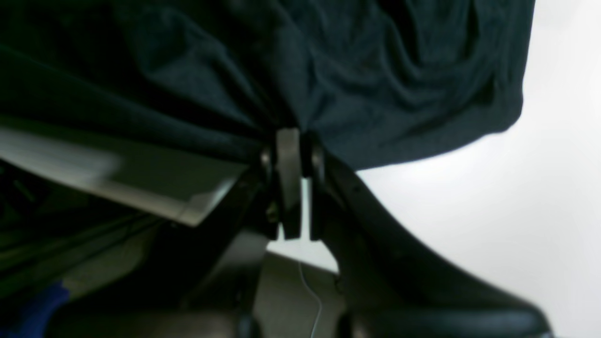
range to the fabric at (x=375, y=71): 16.4 centimeters.
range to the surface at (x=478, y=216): 18.4 centimeters.
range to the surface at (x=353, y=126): 16.4 centimeters.
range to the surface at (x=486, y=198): 18.5 centimeters.
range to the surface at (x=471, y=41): 17.1 centimeters.
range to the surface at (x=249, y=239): 7.5 centimeters.
